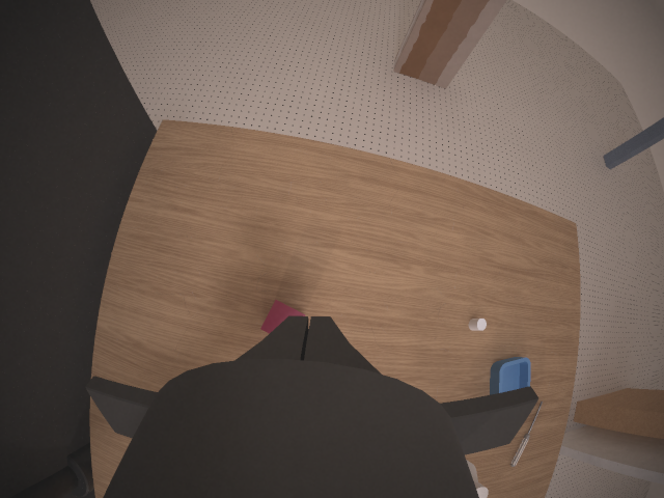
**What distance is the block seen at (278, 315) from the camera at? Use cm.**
34.1

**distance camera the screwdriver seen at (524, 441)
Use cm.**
37.4

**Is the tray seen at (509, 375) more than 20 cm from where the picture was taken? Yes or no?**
Yes

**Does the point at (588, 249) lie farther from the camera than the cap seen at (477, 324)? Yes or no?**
Yes

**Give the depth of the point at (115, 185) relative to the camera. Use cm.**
38.6

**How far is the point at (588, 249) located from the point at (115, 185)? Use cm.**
243.7

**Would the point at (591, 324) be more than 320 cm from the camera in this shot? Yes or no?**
No

